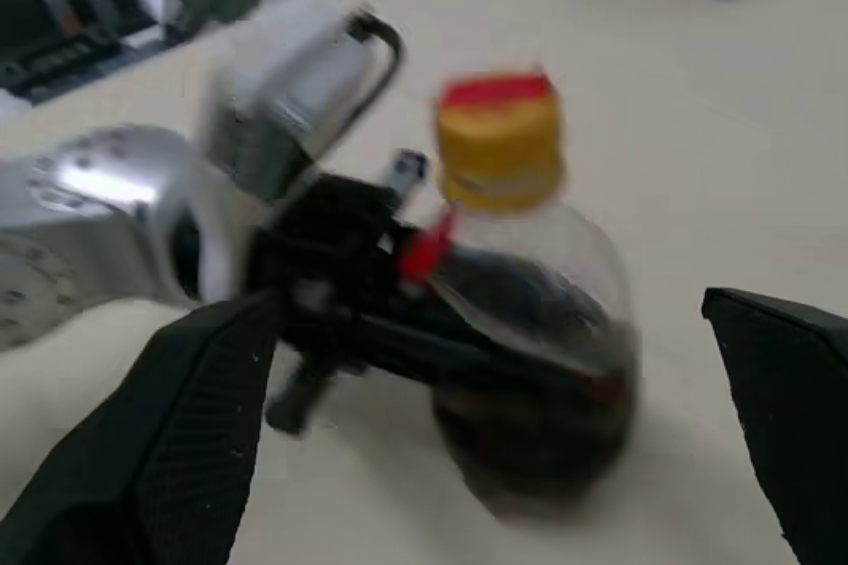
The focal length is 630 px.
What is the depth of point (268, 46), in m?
0.168
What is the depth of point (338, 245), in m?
0.205
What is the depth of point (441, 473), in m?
0.254
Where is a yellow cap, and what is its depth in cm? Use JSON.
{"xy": [497, 121], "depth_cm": 14.4}
